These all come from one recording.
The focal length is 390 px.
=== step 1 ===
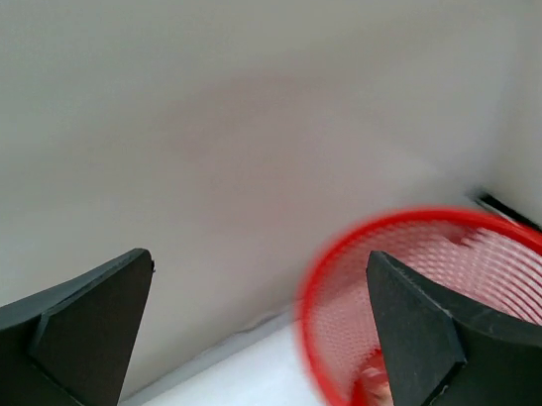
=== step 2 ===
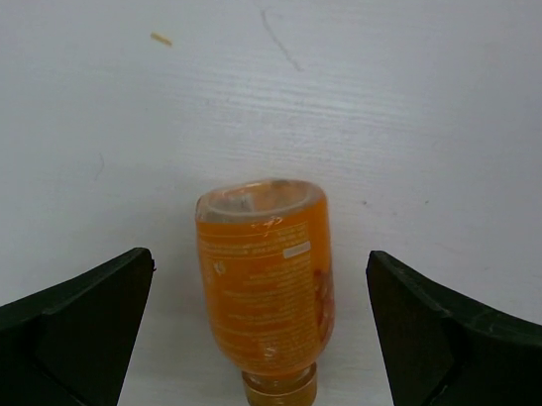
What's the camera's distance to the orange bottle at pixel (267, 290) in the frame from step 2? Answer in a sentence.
The orange bottle at pixel (267, 290) in the frame from step 2 sits 6.2 inches from the camera.
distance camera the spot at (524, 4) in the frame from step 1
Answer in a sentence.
Relative to the camera, the spot at (524, 4) in the frame from step 1 sits at a depth of 19.5 inches.
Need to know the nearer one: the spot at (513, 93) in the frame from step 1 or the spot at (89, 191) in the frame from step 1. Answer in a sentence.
The nearer to the camera, of the spot at (513, 93) in the frame from step 1 and the spot at (89, 191) in the frame from step 1, is the spot at (89, 191) in the frame from step 1.
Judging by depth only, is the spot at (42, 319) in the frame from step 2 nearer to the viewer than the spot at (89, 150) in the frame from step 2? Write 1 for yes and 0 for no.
1
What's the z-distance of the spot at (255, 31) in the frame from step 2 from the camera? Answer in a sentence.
The camera is separated from the spot at (255, 31) in the frame from step 2 by 8.7 inches.
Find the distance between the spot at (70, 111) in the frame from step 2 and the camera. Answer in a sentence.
The camera is separated from the spot at (70, 111) in the frame from step 2 by 8.6 inches.
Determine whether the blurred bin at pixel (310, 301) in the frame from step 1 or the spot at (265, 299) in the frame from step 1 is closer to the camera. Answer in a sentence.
Of the blurred bin at pixel (310, 301) in the frame from step 1 and the spot at (265, 299) in the frame from step 1, the one in front from the camera's view is the blurred bin at pixel (310, 301) in the frame from step 1.
